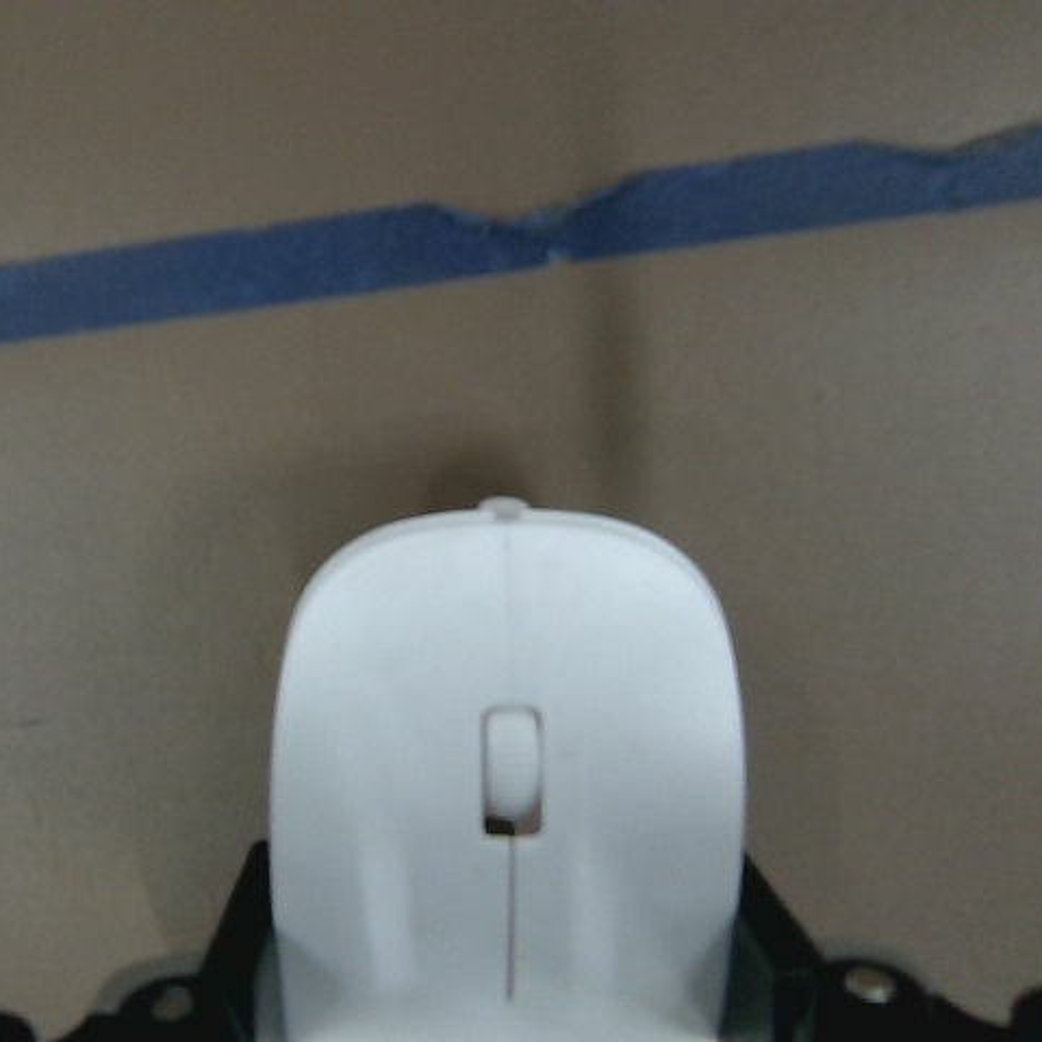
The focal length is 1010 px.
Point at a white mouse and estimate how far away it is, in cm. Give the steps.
Pixel: (509, 758)
Endpoints: (272, 770), (743, 770)
Apparent span = 743 - 272 = 471 px
Actual span ≈ 6.1 cm
Depth = focal length * actual span / apparent span = 1010 * 6.1 / 471 = 13.1 cm
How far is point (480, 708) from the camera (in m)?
0.128
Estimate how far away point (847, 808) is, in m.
0.161
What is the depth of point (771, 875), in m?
0.166
